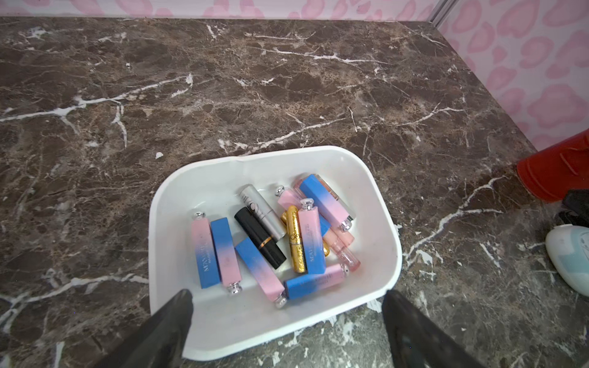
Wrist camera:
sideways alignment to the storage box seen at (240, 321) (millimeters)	49 left
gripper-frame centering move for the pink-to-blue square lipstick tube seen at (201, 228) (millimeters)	99 left, 62 down
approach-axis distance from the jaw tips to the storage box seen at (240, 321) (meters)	0.070
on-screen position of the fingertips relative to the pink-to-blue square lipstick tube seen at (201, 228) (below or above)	below
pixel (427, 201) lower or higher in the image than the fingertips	higher
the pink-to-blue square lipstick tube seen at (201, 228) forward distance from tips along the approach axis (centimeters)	12.8
